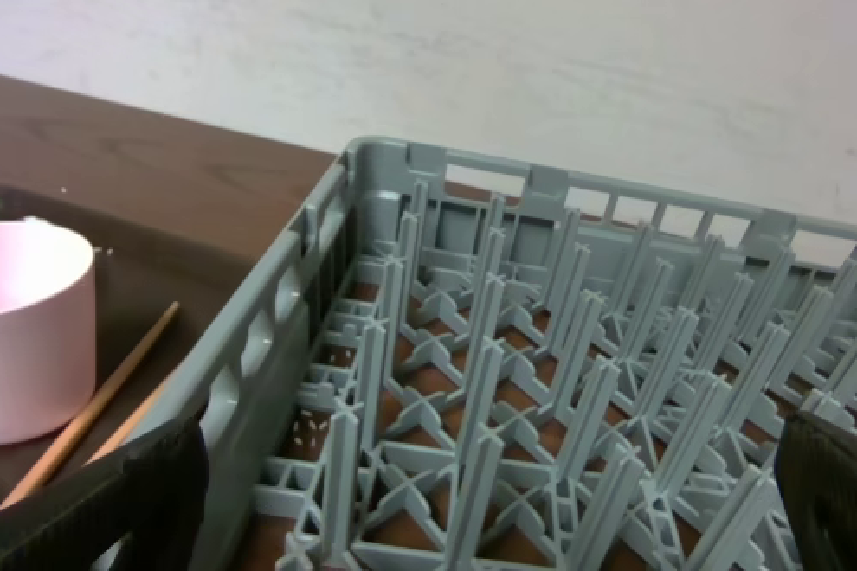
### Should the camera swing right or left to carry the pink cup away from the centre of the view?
right

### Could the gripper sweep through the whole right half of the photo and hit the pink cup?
no

